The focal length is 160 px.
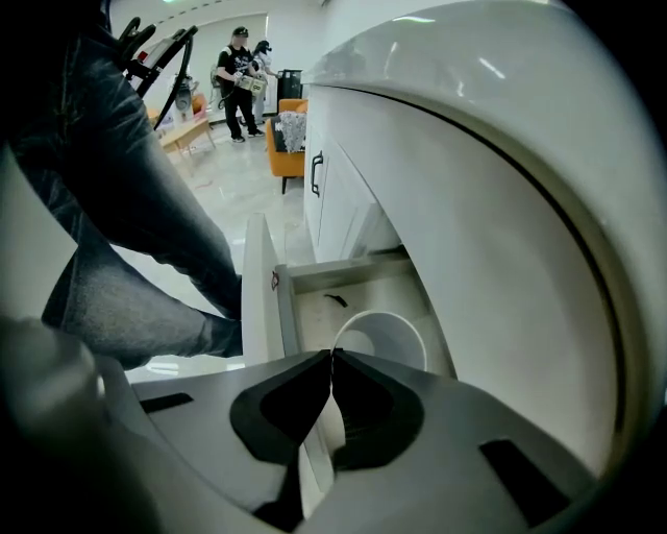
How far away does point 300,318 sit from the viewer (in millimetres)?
223

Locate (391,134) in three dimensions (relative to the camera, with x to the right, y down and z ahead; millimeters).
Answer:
(49, -118, 103)

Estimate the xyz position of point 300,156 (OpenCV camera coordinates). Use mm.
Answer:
(-218, -758, 880)

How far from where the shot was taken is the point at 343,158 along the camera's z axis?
0.729ft

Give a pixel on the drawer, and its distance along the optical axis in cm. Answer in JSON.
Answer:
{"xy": [343, 274], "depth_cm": 22.8}

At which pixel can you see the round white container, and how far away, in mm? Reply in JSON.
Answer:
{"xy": [392, 332], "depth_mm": 124}

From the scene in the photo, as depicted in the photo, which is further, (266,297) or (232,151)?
(232,151)

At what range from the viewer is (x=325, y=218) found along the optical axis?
0.421 meters

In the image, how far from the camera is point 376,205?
170mm

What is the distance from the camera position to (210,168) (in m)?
1.228

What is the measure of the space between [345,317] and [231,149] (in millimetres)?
2374

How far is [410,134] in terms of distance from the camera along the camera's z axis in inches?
3.30

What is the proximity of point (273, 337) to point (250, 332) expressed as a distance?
22mm

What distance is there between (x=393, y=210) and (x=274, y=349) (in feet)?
0.499

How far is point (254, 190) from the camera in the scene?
1.108 metres

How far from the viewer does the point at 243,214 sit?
986mm

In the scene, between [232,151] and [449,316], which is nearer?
[449,316]

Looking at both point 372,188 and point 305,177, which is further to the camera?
point 305,177

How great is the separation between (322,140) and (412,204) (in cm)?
37.7
